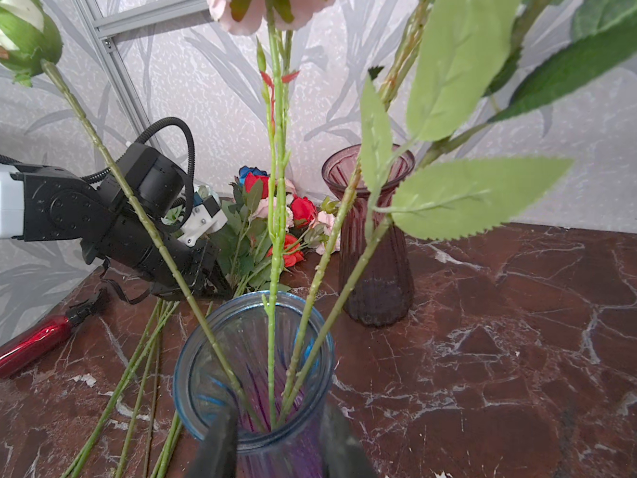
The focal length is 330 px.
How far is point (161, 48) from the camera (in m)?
0.70
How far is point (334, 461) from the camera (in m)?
0.07
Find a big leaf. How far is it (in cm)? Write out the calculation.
Pixel: (459, 197)
Edges: (477, 159), (488, 229)
Size in the image = √((488 − 477)² + (229 − 159)²) = 71 px
True size ≈ 2.4 cm
Depth = focal length × true size ÷ size in the image = 330 × 2.4 ÷ 71 = 11.2 cm
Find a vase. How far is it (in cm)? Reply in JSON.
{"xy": [379, 301], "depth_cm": 41.8}
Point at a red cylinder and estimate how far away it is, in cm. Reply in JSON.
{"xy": [52, 331], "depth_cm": 55.2}
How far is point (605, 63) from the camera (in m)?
0.09
